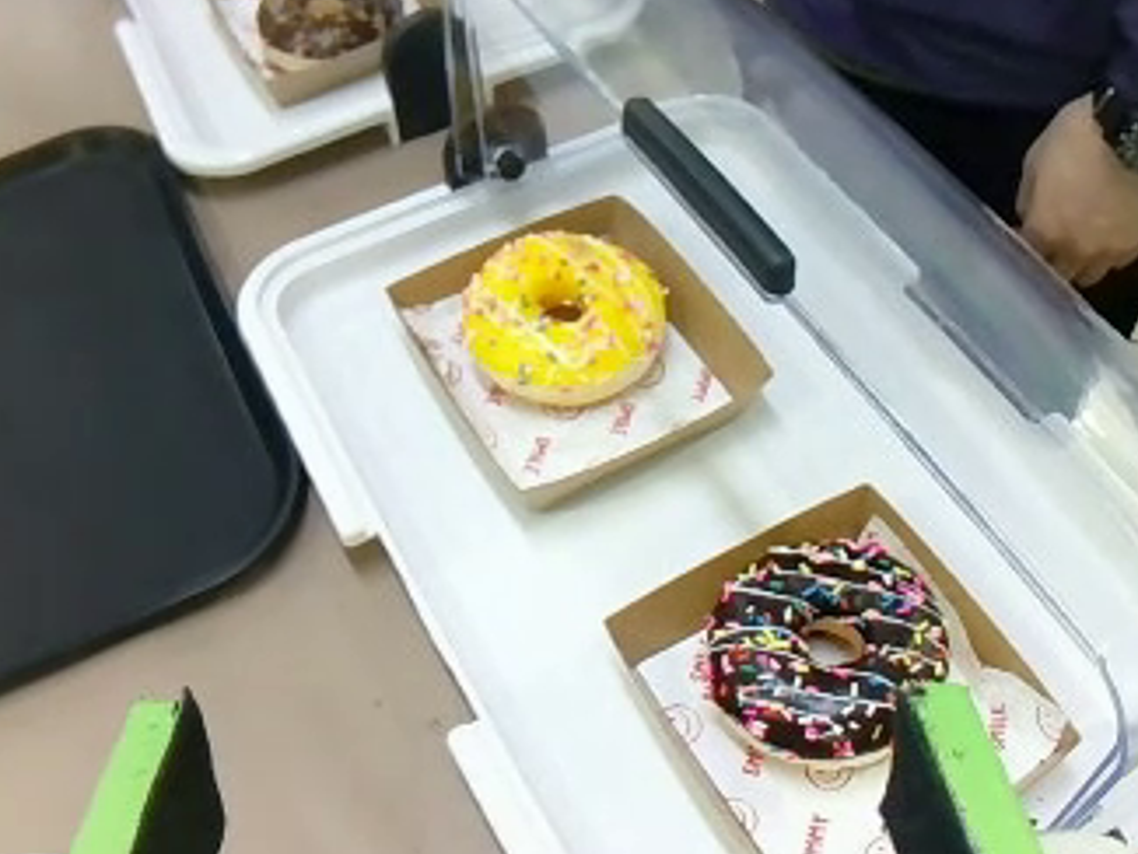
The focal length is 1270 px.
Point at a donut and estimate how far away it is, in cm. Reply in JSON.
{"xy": [807, 712], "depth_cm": 45.2}
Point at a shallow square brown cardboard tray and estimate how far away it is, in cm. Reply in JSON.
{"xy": [712, 330], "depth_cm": 58.9}
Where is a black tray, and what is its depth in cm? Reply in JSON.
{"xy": [26, 442], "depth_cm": 57.8}
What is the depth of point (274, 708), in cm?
48.9
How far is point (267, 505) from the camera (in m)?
0.554
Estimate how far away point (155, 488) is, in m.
0.559
